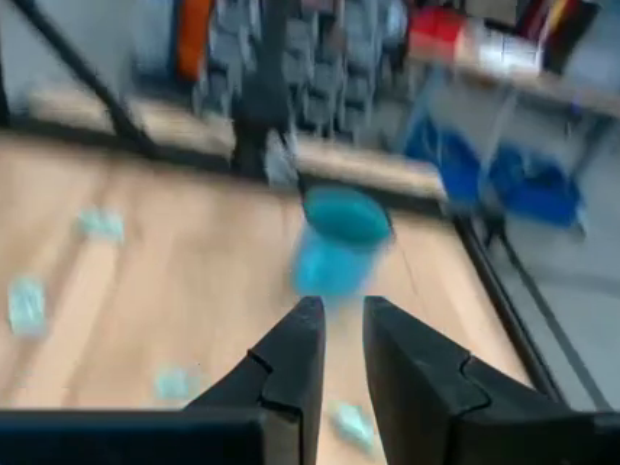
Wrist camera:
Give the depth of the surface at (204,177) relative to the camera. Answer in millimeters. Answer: About 704 mm.
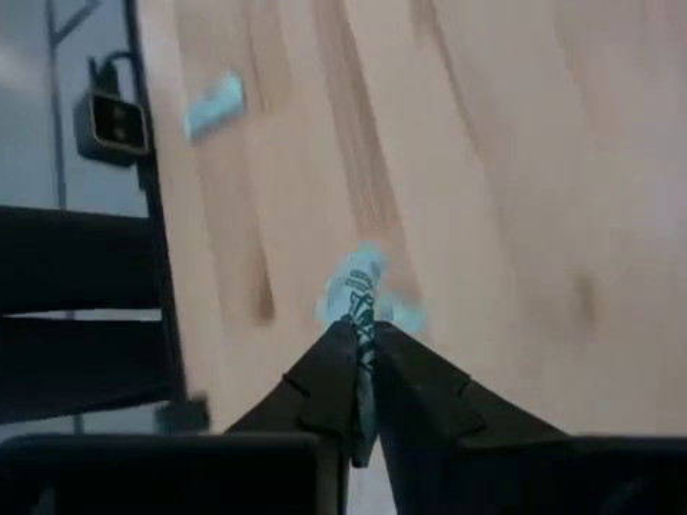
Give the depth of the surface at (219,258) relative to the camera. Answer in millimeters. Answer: About 321 mm.
